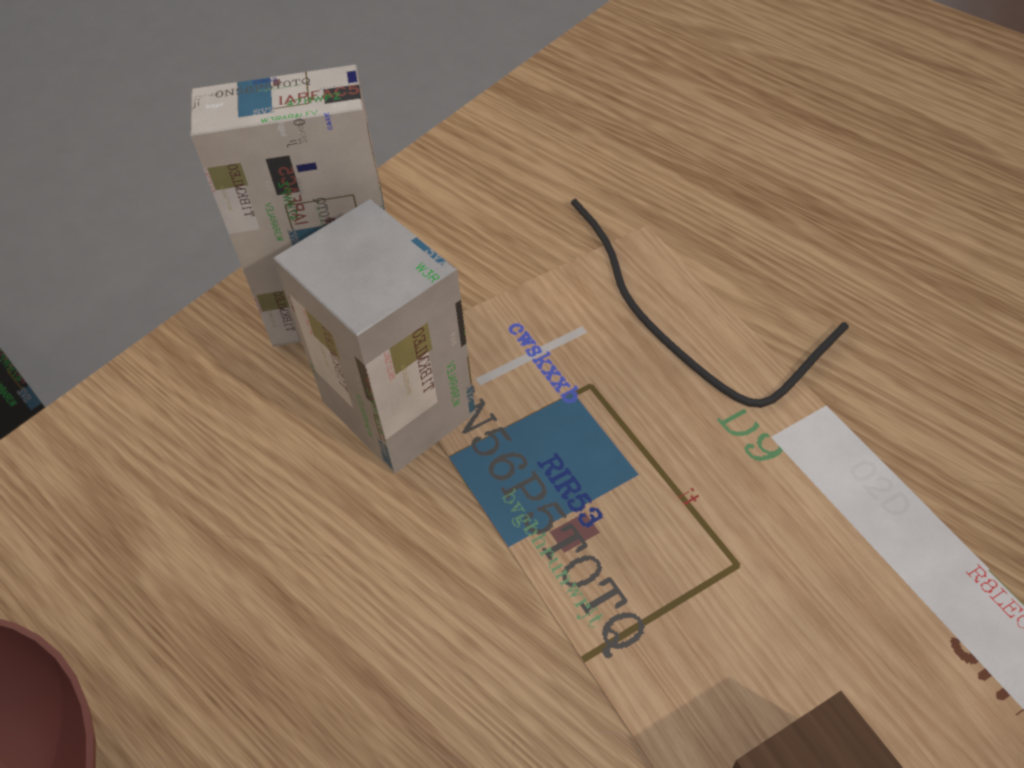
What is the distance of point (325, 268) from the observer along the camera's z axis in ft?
1.576

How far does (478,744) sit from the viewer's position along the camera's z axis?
0.463 metres

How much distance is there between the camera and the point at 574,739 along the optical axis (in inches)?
18.20

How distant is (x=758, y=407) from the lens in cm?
57.0

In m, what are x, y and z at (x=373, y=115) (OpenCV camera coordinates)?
(-0.330, -0.640, 2.265)

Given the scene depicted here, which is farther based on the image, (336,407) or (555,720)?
(336,407)

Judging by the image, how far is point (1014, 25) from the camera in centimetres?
236.7

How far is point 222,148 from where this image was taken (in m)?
0.492

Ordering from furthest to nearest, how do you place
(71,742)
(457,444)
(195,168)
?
1. (195,168)
2. (457,444)
3. (71,742)

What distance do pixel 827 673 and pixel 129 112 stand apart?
2.284 metres

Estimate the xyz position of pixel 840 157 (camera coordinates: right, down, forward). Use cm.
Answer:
(24.4, -16.8, 70.6)

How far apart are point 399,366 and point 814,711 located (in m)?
0.255

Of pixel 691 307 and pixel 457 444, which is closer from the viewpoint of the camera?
pixel 457 444

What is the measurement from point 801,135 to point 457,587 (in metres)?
0.442

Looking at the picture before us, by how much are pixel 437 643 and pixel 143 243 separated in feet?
5.807

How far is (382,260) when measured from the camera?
482mm

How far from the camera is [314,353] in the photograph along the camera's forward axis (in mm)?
535
